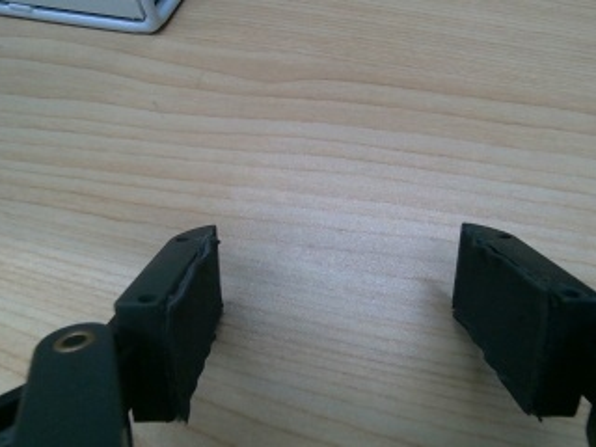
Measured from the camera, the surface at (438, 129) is 5.5 in away.
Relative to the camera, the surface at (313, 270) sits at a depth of 4.4 in.
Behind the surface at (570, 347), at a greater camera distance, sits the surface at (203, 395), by 1.3 in.
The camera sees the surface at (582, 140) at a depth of 5.4 in.
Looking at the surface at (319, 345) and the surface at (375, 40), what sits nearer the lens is the surface at (319, 345).
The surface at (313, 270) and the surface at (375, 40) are 4.2 in apart.
